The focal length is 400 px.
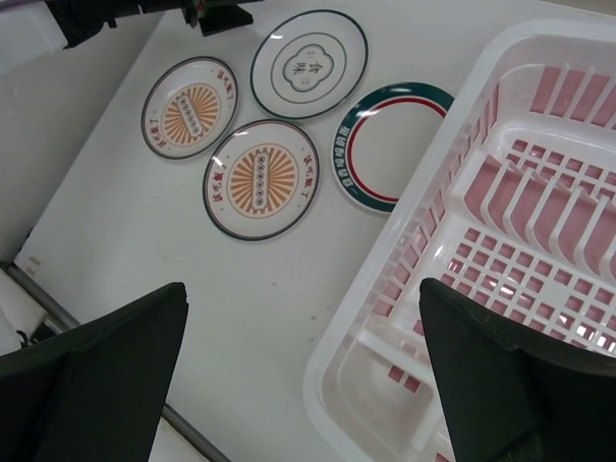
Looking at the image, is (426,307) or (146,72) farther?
(146,72)

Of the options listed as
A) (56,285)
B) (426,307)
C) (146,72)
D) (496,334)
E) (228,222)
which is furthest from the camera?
(146,72)

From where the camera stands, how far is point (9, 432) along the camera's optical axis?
0.065 m

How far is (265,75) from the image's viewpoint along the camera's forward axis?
61.9 cm

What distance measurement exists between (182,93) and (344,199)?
13.48 inches

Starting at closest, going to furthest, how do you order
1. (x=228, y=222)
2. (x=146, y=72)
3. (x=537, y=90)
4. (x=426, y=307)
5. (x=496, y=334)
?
(x=496, y=334), (x=426, y=307), (x=537, y=90), (x=228, y=222), (x=146, y=72)

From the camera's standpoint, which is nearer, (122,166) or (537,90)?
(537,90)

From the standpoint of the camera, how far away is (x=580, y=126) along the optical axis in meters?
0.421

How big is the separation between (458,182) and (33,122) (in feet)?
2.283

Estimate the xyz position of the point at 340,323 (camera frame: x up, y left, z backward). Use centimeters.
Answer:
(-7.9, -2.8, -34.2)

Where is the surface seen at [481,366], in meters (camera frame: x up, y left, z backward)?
(-0.032, -0.040, -0.091)

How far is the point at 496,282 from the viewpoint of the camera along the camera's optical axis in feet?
1.398

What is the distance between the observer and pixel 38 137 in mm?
707

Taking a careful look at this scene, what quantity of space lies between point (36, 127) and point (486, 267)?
74.5 cm

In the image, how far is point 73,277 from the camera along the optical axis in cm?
65.6

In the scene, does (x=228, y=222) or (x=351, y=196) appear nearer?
(x=351, y=196)

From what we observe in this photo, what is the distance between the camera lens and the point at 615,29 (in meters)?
0.321

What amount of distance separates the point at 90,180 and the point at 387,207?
1.694 ft

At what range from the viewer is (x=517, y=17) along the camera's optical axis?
508 millimetres

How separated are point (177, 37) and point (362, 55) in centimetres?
34.7

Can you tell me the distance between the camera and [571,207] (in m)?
0.379

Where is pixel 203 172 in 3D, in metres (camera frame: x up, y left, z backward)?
(0.089, 0.159, -0.615)

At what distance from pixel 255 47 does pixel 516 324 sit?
2.110 feet
